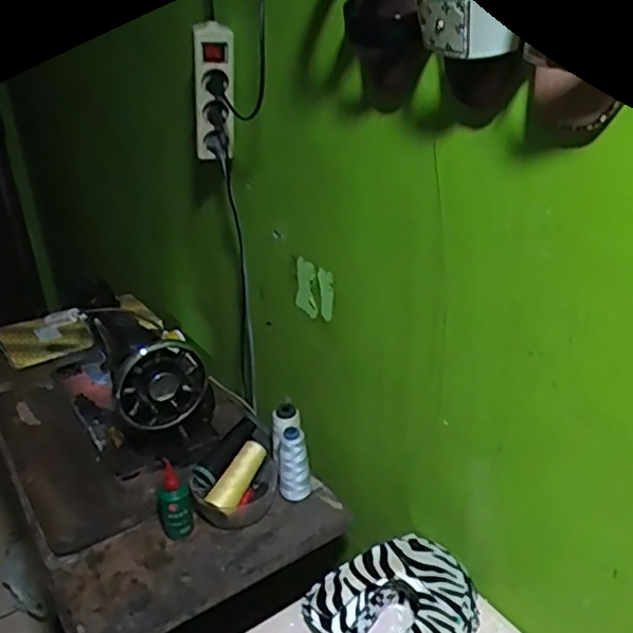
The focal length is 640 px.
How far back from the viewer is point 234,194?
1026 mm

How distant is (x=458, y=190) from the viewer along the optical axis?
0.635 metres

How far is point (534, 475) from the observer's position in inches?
26.10

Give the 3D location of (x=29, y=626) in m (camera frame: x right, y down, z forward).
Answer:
(-0.766, 0.826, 1.709)

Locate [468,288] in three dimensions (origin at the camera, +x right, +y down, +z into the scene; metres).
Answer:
(0.156, -0.029, 0.659)

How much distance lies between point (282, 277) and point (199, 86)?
31.7 cm

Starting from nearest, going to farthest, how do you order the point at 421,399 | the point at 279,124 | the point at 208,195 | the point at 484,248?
the point at 484,248
the point at 421,399
the point at 279,124
the point at 208,195

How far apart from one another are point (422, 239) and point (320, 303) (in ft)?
0.906

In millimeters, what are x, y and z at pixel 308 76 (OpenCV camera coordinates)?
(-10, -306, 817)

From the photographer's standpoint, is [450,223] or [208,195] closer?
[450,223]

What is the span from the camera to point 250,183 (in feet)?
3.353

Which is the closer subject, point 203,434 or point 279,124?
point 279,124

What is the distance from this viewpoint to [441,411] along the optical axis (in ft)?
2.509

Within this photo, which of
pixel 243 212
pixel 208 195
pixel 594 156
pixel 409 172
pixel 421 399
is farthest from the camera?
pixel 208 195

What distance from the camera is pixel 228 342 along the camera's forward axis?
4.891ft

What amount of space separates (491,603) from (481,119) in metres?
0.553

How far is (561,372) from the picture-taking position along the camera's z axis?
1.946 feet

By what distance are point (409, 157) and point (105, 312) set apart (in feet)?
2.361

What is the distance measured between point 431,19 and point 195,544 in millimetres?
724

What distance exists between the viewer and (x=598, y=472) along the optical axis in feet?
1.938

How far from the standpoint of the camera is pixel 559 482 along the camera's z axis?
633 millimetres

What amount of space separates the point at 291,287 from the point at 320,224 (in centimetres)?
15.5

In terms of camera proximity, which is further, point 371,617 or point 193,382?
point 193,382
